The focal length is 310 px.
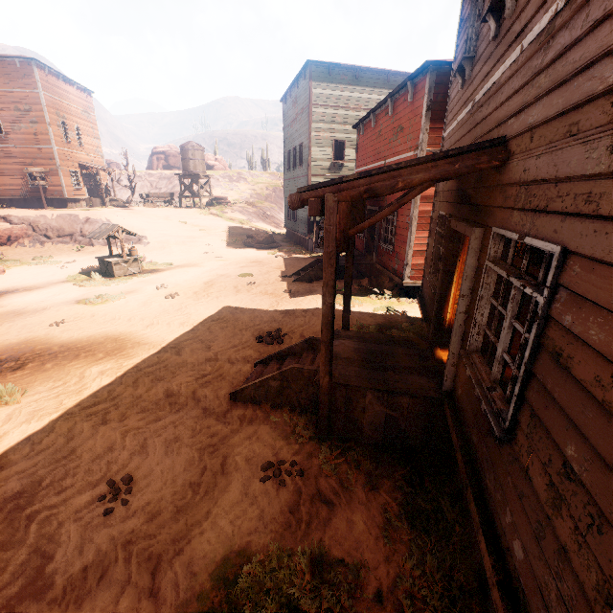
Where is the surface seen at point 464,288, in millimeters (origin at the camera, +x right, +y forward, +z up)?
(1994, 3879, 224)

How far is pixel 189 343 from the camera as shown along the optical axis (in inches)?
316

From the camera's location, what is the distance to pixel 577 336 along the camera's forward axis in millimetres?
1758

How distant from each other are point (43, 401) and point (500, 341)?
742 centimetres

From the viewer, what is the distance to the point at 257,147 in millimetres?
76312

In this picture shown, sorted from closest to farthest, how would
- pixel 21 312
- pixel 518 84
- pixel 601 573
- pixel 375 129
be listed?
pixel 601 573
pixel 518 84
pixel 21 312
pixel 375 129

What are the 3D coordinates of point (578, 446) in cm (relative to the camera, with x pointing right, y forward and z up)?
(146, 165, -75)

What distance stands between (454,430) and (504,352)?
132cm

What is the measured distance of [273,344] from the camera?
8000 mm

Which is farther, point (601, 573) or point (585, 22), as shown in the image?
point (585, 22)

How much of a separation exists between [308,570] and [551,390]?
2.78 metres

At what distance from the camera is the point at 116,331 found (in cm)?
862

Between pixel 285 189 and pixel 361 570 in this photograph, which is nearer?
pixel 361 570

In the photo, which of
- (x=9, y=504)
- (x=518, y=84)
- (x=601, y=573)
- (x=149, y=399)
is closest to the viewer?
(x=601, y=573)

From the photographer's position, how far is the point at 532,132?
260cm

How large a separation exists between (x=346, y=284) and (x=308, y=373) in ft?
6.68

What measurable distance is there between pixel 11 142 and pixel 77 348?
29815 mm

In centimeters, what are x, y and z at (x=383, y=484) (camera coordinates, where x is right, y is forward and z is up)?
(104, 415, -241)

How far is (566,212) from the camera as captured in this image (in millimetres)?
1949

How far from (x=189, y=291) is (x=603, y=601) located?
1246 centimetres

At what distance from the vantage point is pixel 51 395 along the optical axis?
590 cm

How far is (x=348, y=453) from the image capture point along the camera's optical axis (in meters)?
4.62

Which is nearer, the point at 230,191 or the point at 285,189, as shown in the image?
the point at 285,189
